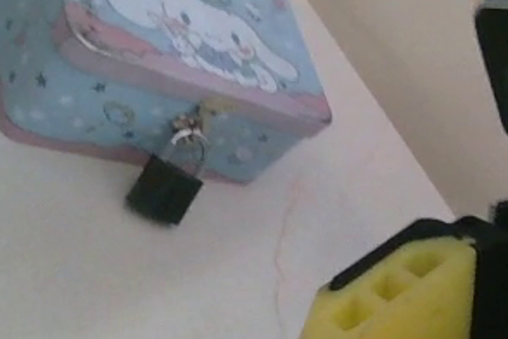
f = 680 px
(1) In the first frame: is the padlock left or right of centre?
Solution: Left
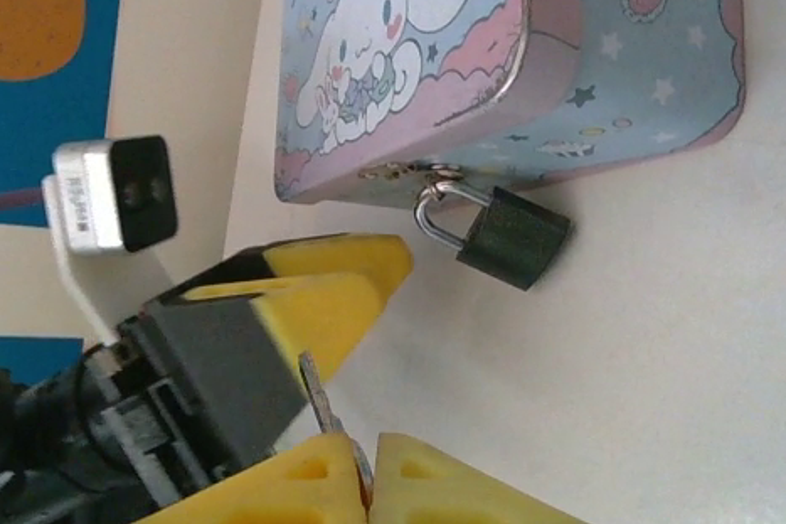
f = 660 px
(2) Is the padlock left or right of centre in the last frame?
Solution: Right
